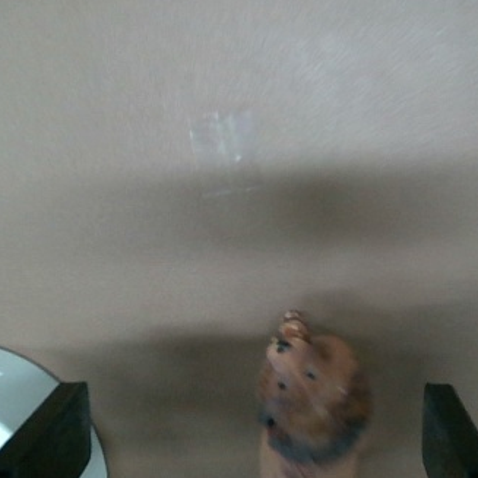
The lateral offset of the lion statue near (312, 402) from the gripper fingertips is 1.6 centimeters right.
